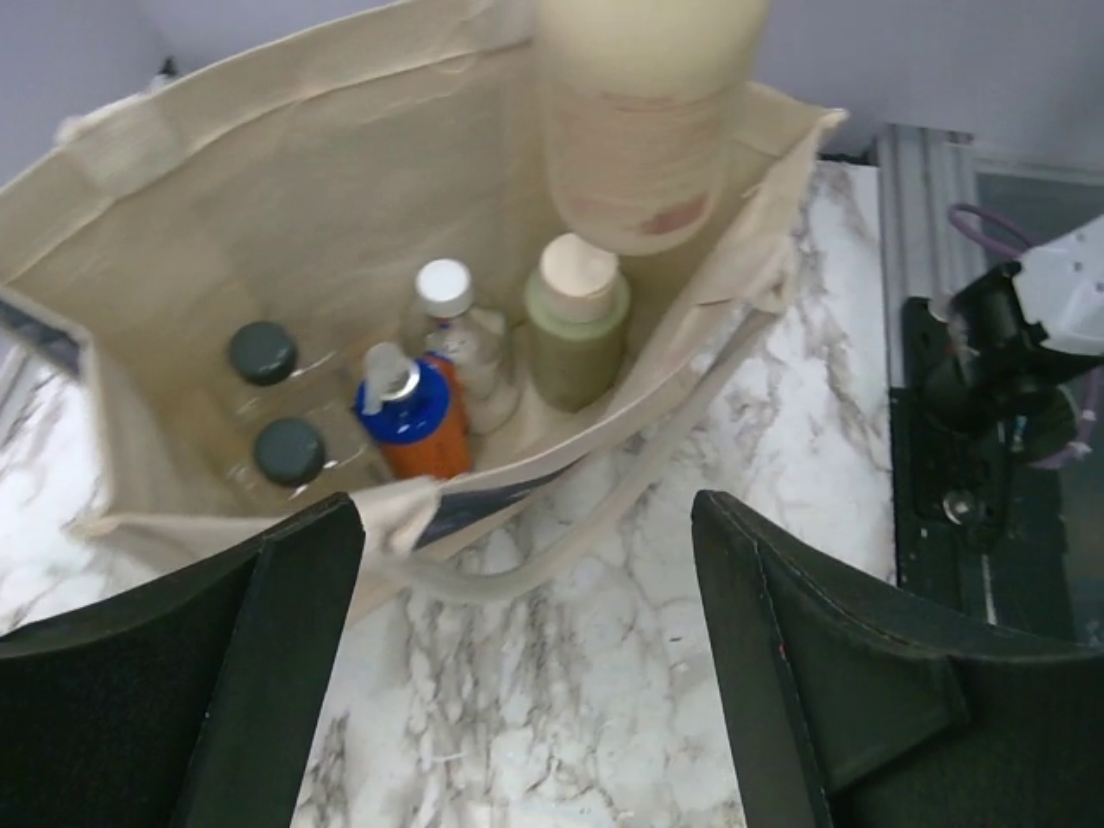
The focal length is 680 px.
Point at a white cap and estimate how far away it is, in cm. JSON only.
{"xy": [577, 271], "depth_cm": 41.5}
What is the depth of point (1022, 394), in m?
0.432
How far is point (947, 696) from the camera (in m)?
0.054
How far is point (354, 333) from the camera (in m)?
0.470
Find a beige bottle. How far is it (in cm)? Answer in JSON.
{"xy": [642, 78], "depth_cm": 22.4}
